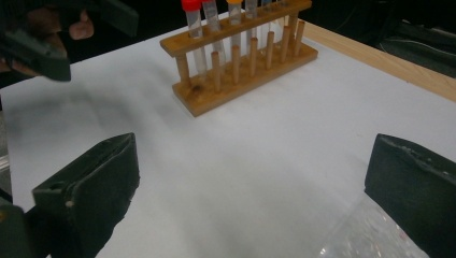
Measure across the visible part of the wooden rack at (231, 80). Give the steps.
Real span ~ 19.1 cm
Opposite edges: (180, 77), (301, 37)
Apparent span = sqrt((301 - 180)**2 + (77 - 37)**2) = 127 px
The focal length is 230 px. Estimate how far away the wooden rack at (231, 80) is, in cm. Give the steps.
Depth = focal length * real span / apparent span = 230 * 19.1 / 127 = 34.6 cm
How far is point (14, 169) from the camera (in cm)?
26.9
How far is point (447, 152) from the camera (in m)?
0.259
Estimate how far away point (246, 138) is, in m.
0.287
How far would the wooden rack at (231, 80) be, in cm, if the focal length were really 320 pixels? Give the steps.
Depth = focal length * real span / apparent span = 320 * 19.1 / 127 = 48.1 cm
